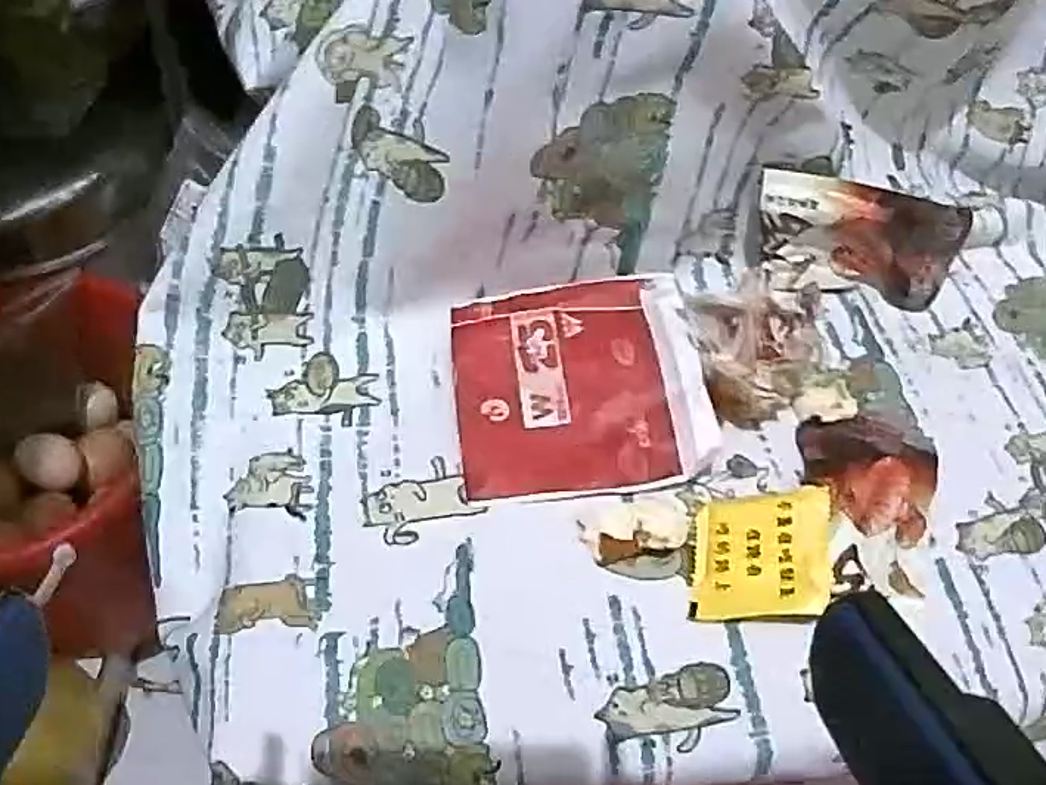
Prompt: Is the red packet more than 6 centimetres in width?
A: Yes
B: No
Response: A

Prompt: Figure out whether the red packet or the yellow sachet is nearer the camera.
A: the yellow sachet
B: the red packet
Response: A

